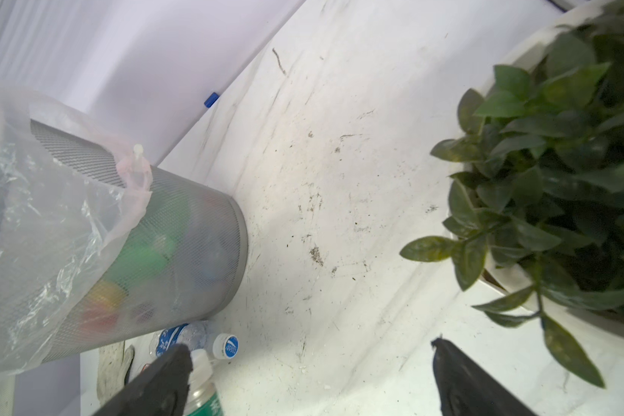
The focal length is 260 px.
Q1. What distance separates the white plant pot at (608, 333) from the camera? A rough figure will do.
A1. 11 centimeters

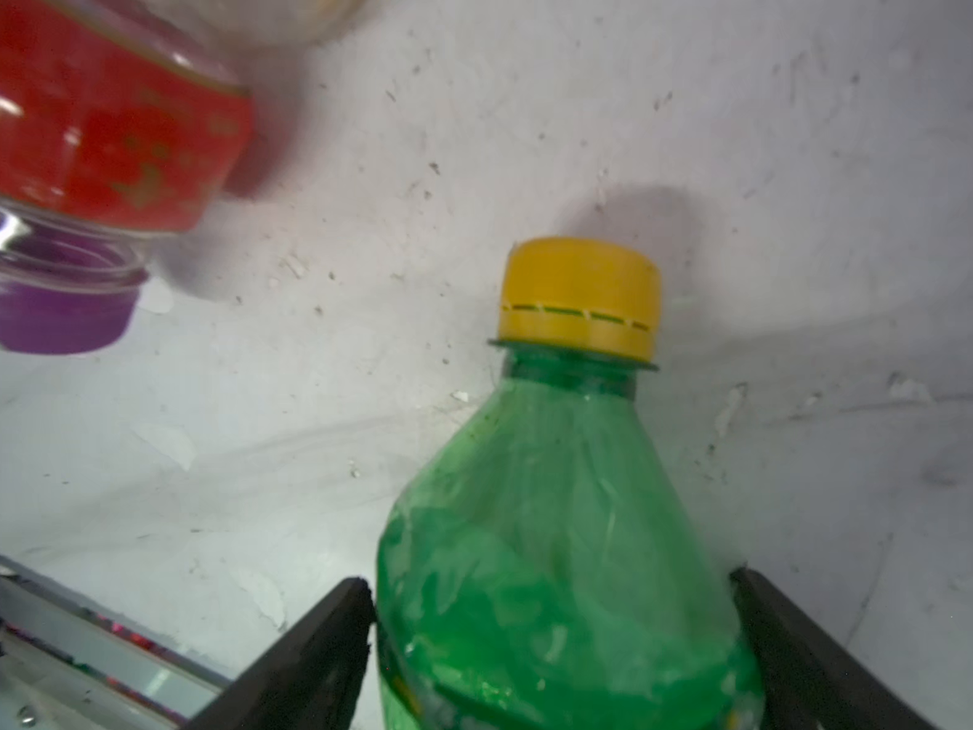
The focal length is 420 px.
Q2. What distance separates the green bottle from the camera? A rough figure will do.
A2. 6 centimeters

